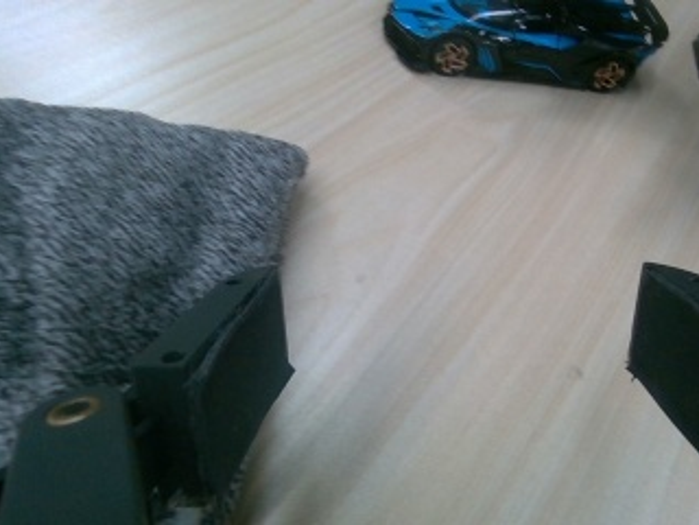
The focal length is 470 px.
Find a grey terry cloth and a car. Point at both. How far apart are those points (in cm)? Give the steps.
Grey terry cloth: at (119, 206), depth: about 13.3 cm
Car: at (562, 42), depth: about 24.5 cm
Gap across the image: about 18.9 cm
Depth gap = 24.5 - 13.3 = 11.2 cm
Straight-line distance = sqrt(gap across the image^2 + depth gap^2) = sqrt(18.9^2 + 11.2^2) = 22.0 cm
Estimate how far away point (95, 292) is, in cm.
11.9
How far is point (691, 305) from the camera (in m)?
0.07
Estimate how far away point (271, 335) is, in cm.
8.7
